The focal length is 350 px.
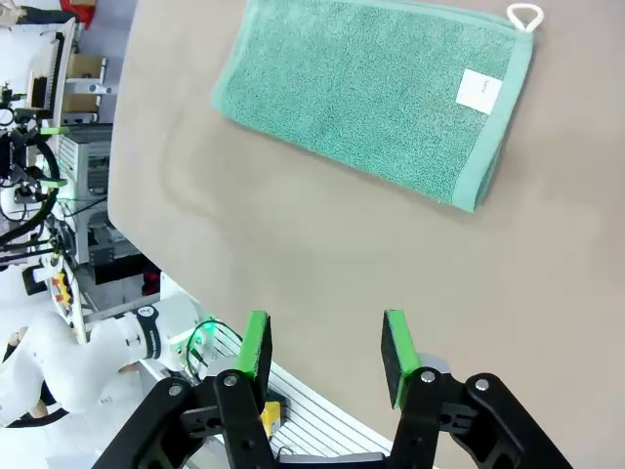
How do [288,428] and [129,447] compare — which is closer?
[129,447]

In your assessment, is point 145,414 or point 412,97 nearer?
point 145,414

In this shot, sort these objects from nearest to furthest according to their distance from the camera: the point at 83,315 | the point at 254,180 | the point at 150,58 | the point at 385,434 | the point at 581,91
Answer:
the point at 581,91 < the point at 385,434 < the point at 254,180 < the point at 150,58 < the point at 83,315

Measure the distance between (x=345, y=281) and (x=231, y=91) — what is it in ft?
0.900

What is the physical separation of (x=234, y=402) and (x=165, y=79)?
1.951ft

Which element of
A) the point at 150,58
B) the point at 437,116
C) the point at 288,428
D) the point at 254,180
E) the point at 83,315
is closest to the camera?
the point at 437,116

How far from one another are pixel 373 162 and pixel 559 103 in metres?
0.179

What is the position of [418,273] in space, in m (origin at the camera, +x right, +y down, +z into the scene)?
(0.097, 0.029, 0.319)

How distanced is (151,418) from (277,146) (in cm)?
35.4

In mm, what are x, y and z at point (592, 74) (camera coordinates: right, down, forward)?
(220, -132, 194)

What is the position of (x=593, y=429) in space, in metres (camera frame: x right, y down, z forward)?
(0.262, 0.176, 0.221)

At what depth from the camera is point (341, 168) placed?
1.159 feet

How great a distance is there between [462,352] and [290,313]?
0.209 metres

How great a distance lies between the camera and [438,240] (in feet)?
0.993

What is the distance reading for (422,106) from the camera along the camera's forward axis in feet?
0.949

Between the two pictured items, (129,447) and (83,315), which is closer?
(129,447)

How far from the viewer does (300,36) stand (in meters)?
0.354

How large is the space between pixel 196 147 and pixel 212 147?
0.040 metres

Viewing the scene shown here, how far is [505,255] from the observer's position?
0.268m

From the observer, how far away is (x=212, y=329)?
0.775 meters

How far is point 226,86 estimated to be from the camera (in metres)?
0.420

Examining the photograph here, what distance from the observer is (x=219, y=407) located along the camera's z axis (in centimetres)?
9.0

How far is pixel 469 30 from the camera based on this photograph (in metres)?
0.248
